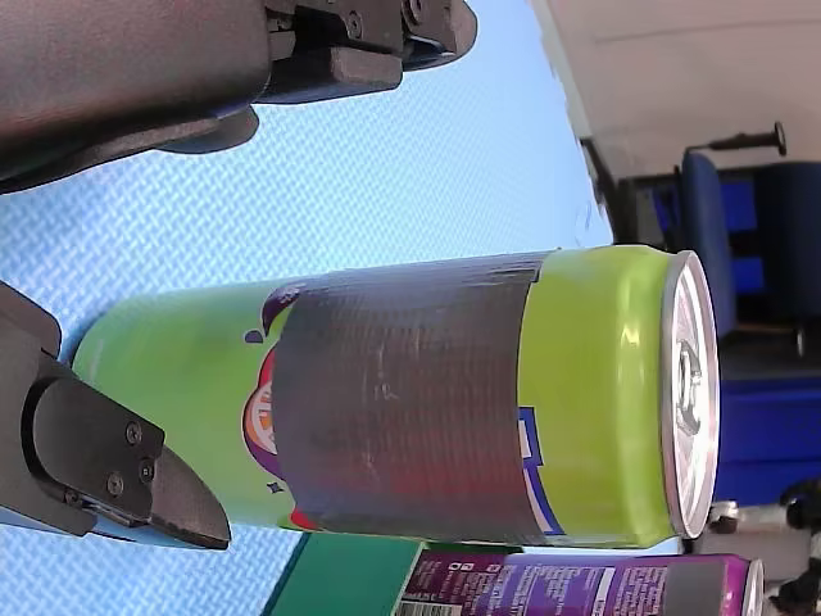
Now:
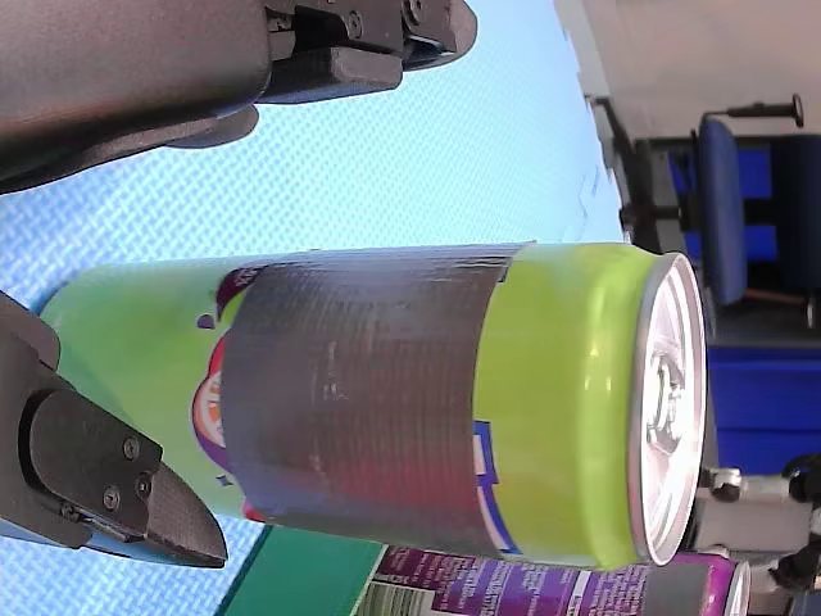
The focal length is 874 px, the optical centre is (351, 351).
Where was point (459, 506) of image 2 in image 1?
[507, 491]
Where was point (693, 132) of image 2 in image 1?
[676, 168]
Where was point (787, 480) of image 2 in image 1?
[784, 508]
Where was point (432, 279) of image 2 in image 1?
[470, 284]
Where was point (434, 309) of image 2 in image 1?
[474, 311]
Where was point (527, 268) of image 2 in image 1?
[558, 269]
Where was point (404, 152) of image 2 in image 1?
[409, 189]
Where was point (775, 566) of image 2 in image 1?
[776, 594]
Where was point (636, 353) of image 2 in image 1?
[663, 338]
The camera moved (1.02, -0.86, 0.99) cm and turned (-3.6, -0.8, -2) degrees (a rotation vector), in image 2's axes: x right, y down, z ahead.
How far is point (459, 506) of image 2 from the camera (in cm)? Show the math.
Match in image 1: (507, 491)
Lens distortion: small
Corrected for the turn = (507, 491) rotated by (3.6, 0.8, 2) degrees = (514, 441)
Disparity in y = 441 - 506 = -65 px
Pixels from centre = 441 - 351 = 90 px
Depth = (focal length * move down - pixels from centre * move ahead) / disparity = (874 * (-0.86) - 90 * 0.99) / (-65) = (-751.64 - 89.1) / (-65) = -840.74 / (-65) = 12.9 cm
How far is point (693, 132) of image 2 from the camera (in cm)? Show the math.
Match in image 1: (676, 168)
Lens distortion: too large to triangulate
Depth ≈ 183.8 cm
